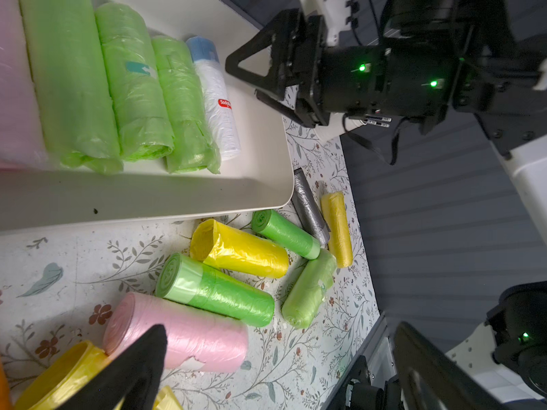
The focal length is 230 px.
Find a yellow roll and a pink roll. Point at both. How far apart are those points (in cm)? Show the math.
Yellow roll: pixel (222, 246), depth: about 25.6 cm
Pink roll: pixel (207, 338), depth: about 22.2 cm
Difference across the image: about 7.7 cm
Depth difference = 25.6 - 22.2 = 3.4 cm
Distance = sqrt(difference across the image^2 + depth difference^2) = sqrt(7.7^2 + 3.4^2) = 8.4 cm
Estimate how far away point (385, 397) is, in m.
0.42
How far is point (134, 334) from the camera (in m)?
0.18
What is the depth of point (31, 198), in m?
0.18
